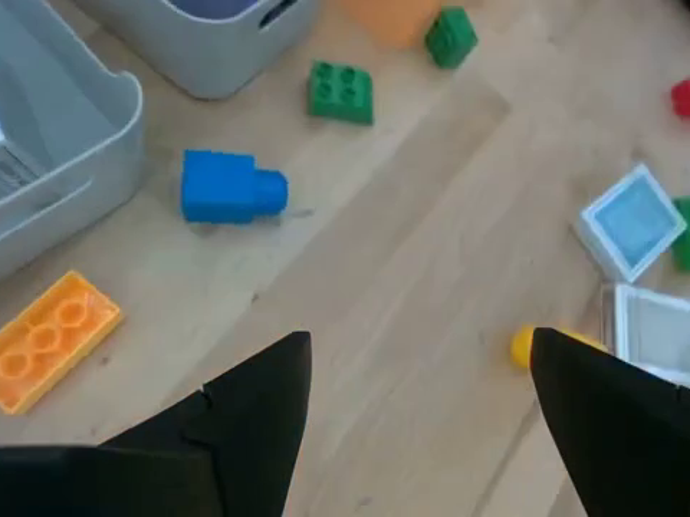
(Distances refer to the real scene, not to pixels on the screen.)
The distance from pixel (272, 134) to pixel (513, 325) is 8.3 inches.
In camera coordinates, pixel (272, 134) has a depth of 12.3 inches.
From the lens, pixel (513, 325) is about 12.7 inches away.
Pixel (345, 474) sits 10.5 inches from the camera.
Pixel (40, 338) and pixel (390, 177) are 8.8 inches apart.
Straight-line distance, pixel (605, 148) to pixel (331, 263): 10.7 inches.
